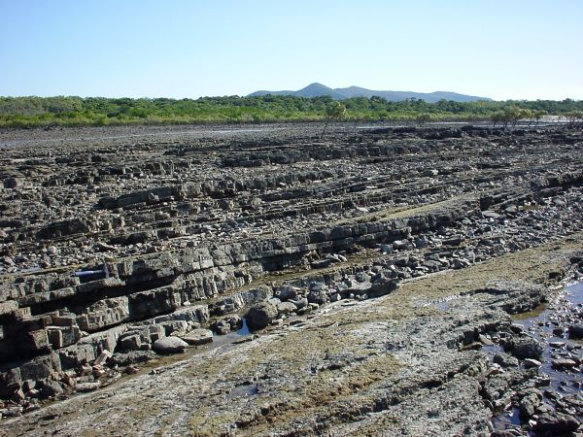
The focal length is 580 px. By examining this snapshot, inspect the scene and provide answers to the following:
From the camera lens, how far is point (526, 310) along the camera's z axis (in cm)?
1700

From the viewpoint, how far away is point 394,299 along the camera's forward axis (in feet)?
56.7

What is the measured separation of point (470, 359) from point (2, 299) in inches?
481

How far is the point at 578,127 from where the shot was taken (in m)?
72.8

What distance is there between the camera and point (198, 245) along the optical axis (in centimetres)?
2231

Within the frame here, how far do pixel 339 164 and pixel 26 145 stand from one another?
38.9m

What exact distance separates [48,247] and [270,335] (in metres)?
12.5

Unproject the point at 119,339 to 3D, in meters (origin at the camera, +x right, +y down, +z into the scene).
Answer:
(-4.62, 3.24, 15.47)

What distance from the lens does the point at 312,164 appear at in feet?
143

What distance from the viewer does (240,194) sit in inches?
1278

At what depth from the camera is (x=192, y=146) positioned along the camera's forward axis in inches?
2165

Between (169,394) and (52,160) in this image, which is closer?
(169,394)

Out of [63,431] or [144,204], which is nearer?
[63,431]

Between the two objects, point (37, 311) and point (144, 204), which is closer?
point (37, 311)

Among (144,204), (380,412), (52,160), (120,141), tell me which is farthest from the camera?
(120,141)

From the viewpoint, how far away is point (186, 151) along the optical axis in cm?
4978

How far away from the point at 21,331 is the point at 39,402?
229 cm

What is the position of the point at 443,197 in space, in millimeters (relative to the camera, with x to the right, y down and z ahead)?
(8313, -1142, 31547)

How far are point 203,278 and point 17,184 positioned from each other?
22.4 metres

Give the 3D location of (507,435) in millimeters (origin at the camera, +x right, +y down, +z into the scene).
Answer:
(4074, 4093, 10875)

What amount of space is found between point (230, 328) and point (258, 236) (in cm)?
677

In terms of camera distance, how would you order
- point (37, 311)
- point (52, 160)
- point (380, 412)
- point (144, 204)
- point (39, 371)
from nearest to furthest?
1. point (380, 412)
2. point (39, 371)
3. point (37, 311)
4. point (144, 204)
5. point (52, 160)

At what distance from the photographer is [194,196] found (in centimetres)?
3162
